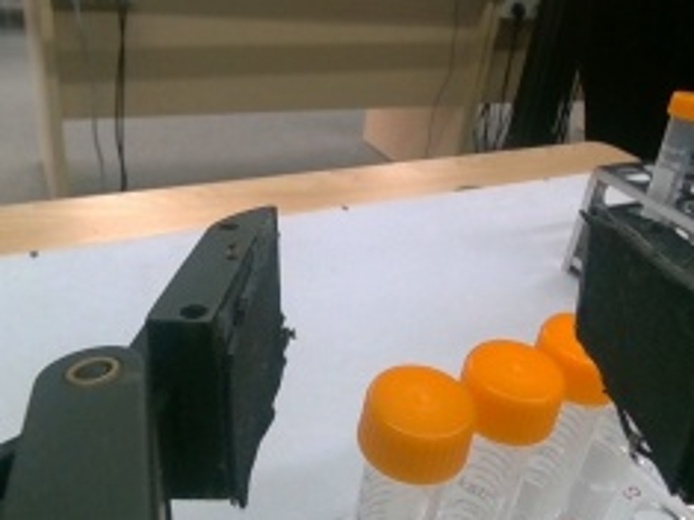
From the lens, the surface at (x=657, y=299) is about 8.4 cm away.
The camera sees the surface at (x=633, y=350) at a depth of 9.0 cm.
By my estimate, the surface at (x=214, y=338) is 7.3 cm from the camera.
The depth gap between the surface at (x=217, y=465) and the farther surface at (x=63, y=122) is 145.0 cm.
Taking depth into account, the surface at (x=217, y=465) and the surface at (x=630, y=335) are 6.0 cm apart.
